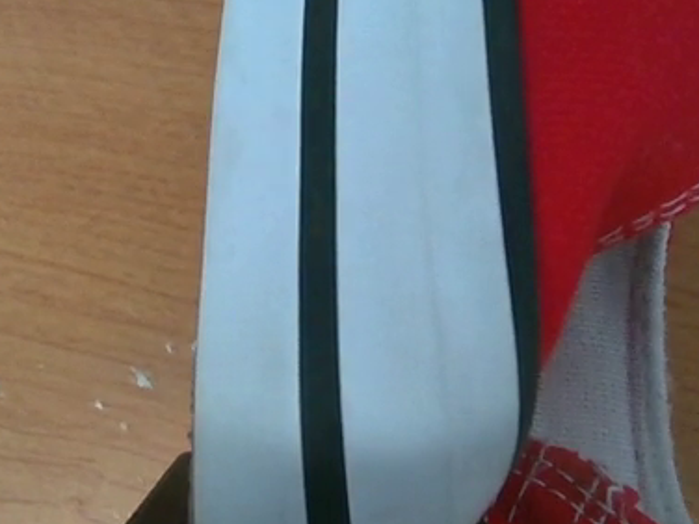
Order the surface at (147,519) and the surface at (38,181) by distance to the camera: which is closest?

Should be the surface at (147,519).

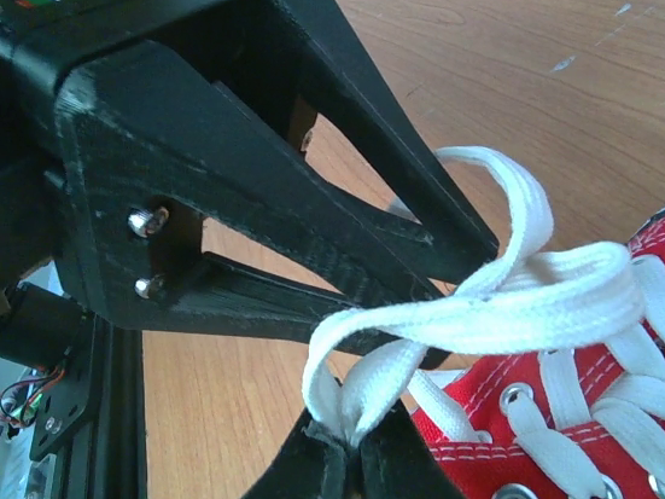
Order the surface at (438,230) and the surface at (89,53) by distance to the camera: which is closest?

Should be the surface at (89,53).

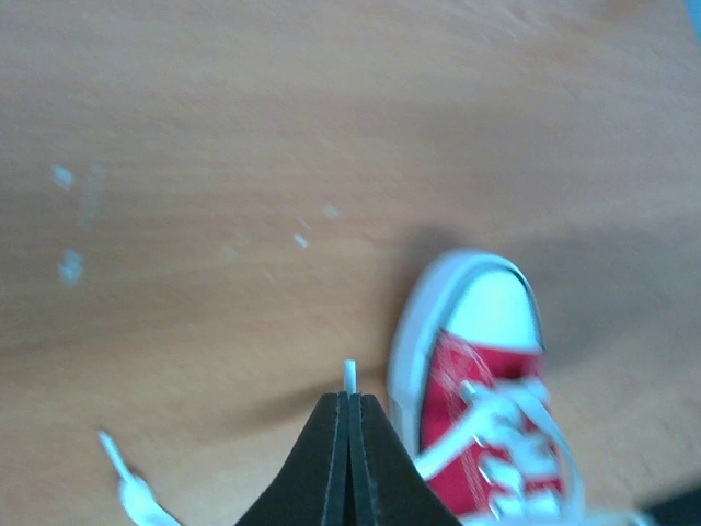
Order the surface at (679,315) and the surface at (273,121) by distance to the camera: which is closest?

Should be the surface at (273,121).

